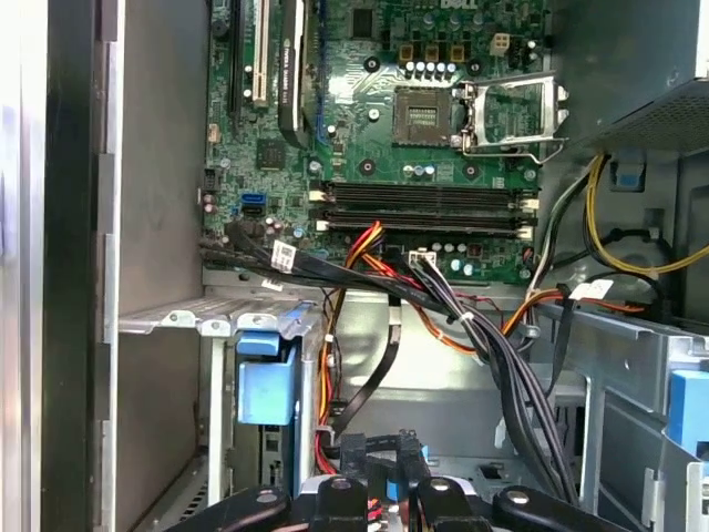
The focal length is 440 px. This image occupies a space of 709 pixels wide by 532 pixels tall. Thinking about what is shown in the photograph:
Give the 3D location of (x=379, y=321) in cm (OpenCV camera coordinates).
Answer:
(2.1, 4.0, 34.0)

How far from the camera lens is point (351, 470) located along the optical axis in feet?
0.401

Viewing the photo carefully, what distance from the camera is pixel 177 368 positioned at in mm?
298

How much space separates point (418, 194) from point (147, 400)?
0.718ft

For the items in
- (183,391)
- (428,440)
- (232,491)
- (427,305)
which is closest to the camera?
(232,491)

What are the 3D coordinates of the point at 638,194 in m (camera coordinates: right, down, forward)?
(0.214, -0.057, 0.326)

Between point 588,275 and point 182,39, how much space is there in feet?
1.072

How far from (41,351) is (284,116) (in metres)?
0.169

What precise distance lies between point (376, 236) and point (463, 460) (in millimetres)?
202

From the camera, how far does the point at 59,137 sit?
0.167 metres

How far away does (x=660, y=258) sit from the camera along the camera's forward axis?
32.5cm

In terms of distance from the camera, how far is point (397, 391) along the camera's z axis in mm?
343

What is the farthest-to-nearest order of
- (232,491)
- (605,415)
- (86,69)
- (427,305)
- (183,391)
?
(183,391) > (427,305) > (605,415) > (232,491) > (86,69)

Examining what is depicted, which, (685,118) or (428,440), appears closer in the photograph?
(685,118)

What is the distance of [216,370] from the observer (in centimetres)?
18.9

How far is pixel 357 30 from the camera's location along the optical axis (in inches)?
12.45

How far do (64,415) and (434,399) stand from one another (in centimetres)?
25.1

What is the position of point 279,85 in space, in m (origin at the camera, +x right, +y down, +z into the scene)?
(-0.042, -0.107, 0.253)

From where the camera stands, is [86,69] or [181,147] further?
[181,147]

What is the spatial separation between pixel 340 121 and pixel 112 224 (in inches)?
7.56

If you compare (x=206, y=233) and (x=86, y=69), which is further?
(x=206, y=233)

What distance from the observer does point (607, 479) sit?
21.7cm

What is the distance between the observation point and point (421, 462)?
0.126 m
